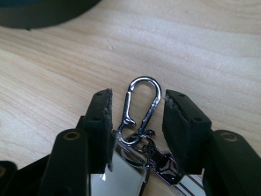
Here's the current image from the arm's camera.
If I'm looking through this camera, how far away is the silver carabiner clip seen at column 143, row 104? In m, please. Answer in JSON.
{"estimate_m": 0.129}
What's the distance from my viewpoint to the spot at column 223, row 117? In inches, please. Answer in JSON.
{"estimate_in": 5.1}
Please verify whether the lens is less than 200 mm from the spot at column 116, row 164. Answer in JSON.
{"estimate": true}
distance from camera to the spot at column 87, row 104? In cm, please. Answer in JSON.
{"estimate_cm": 12.8}
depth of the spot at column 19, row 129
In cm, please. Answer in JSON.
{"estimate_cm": 12.7}
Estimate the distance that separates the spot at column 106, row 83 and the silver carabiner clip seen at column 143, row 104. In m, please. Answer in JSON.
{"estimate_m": 0.029}
